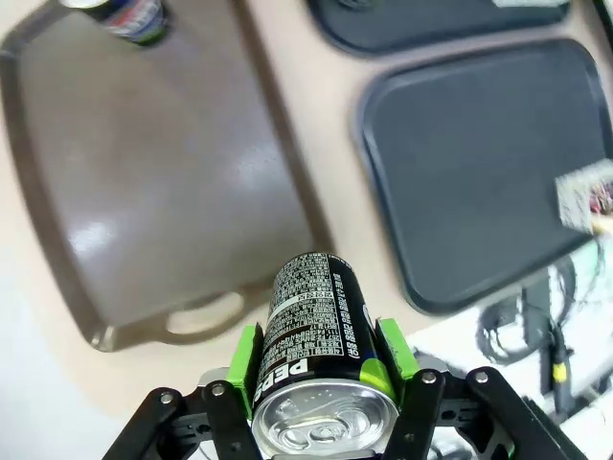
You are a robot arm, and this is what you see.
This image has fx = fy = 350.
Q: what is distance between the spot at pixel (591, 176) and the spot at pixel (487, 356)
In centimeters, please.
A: ~38.3 cm.
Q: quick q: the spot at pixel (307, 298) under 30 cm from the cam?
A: Yes.
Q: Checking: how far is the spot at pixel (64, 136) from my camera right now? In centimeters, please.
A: ~28.6 cm.
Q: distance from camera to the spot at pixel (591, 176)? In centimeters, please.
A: ~30.6 cm.
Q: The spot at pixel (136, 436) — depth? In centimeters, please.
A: ~8.1 cm.
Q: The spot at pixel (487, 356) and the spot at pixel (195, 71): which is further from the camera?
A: The spot at pixel (487, 356).
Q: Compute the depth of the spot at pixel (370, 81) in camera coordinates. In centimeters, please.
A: ~30.0 cm.
